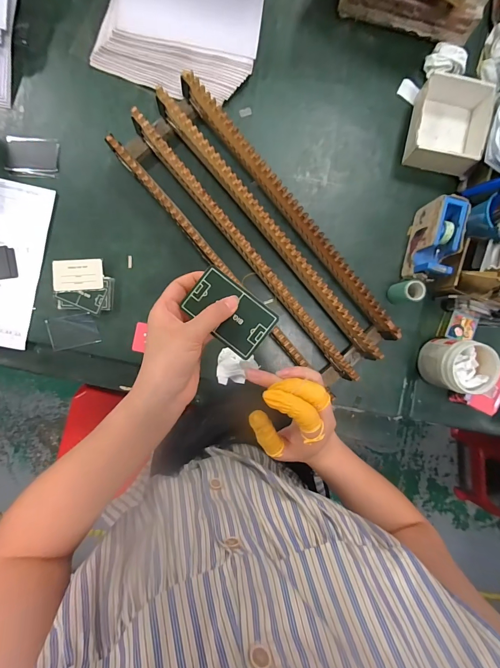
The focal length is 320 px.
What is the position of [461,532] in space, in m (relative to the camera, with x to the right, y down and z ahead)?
(0.946, 0.889, 1.416)

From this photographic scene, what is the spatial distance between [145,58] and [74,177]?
244 millimetres

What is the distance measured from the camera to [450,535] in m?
1.402

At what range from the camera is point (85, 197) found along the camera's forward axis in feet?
1.855

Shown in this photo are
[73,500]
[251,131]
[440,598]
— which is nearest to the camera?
[440,598]

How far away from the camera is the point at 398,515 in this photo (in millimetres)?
391

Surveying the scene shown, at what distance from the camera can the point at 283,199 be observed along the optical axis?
53.9cm

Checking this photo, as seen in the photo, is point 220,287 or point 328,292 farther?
point 328,292

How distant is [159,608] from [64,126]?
69.8cm

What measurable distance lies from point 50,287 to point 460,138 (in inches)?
31.98

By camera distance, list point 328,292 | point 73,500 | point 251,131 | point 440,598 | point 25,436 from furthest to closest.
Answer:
point 25,436 > point 251,131 > point 328,292 > point 73,500 > point 440,598

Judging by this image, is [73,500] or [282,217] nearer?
[73,500]

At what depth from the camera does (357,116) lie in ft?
1.948

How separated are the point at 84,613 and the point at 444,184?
2.606 ft

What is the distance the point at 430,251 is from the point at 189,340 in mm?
502

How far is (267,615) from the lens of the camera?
0.208 meters

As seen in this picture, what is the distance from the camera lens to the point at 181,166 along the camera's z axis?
51.6cm

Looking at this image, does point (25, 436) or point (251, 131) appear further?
point (25, 436)

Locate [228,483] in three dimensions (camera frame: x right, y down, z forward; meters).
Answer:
(-0.022, 0.154, 0.327)

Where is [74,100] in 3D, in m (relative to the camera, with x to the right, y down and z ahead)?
(-0.306, -0.405, 0.550)

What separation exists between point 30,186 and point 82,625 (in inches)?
25.28

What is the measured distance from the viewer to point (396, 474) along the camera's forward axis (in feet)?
4.503

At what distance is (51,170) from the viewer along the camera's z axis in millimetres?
568
